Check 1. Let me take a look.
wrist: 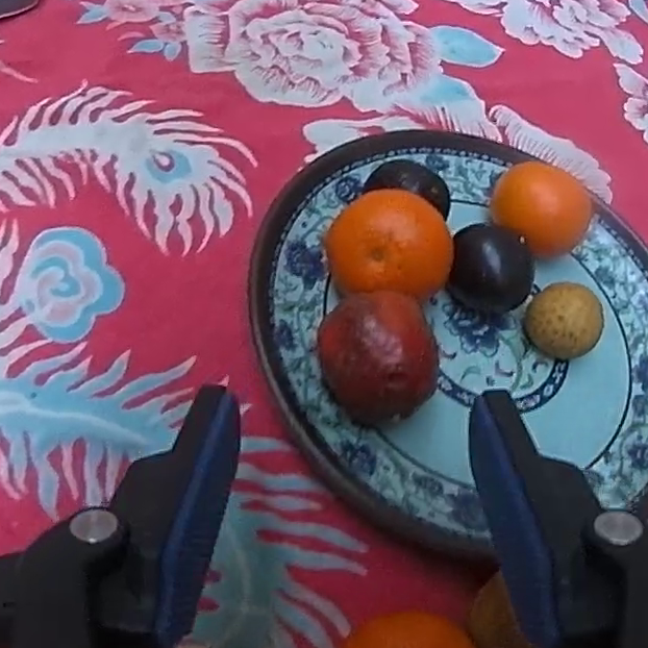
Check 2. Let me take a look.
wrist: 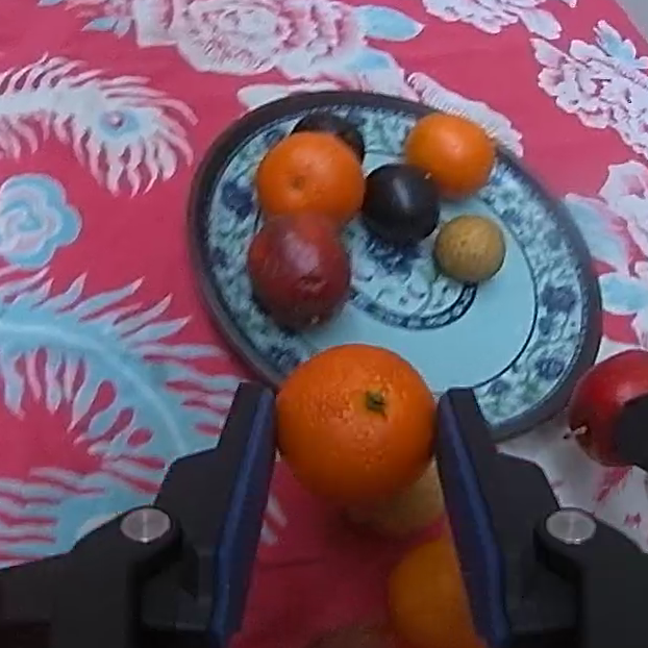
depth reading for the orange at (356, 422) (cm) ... 11.6
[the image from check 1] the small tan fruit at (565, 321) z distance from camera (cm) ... 17.7
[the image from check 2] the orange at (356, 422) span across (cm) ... 3.1
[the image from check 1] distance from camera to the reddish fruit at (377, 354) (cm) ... 14.5
